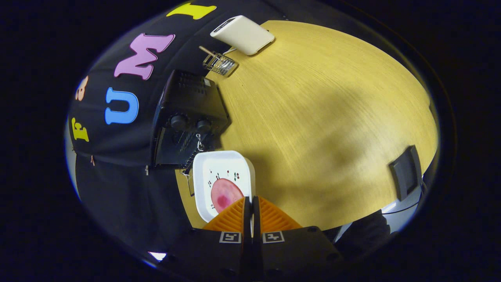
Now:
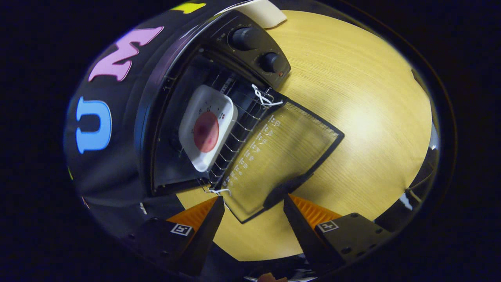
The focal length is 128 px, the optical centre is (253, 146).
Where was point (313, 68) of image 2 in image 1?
[246, 121]
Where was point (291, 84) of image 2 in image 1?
[229, 130]
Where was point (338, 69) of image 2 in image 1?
[261, 126]
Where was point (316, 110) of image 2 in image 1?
hidden
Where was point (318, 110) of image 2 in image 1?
hidden
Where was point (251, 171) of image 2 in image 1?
hidden
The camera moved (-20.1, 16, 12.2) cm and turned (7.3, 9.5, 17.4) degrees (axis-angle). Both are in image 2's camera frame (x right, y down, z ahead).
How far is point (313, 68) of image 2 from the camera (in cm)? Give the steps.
In image 1: (246, 121)
Lens distortion: too large to triangulate
Depth by eye ≈ 18.7 cm
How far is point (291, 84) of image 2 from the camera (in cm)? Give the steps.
In image 1: (229, 130)
Lens distortion: too large to triangulate
Depth by eye ≈ 21.4 cm
